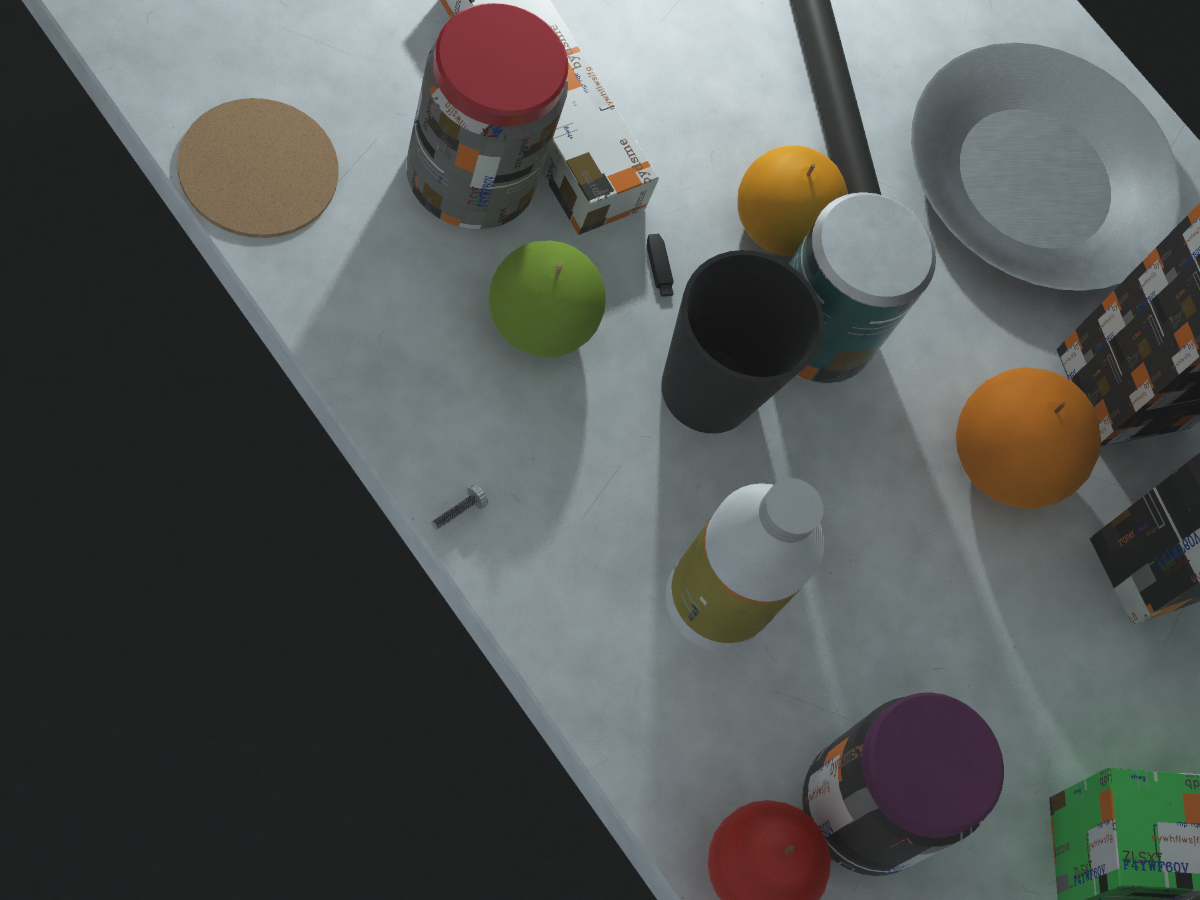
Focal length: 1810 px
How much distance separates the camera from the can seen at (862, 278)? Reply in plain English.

40.0 inches, roughly.

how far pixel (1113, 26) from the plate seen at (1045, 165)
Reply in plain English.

approx 46.2 inches

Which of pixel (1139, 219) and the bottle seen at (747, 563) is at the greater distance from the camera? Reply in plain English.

My answer is pixel (1139, 219).

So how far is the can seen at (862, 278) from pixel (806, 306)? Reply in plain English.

It's about 1.4 inches.

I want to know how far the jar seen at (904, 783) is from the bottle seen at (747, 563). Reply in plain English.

About 5.3 inches.

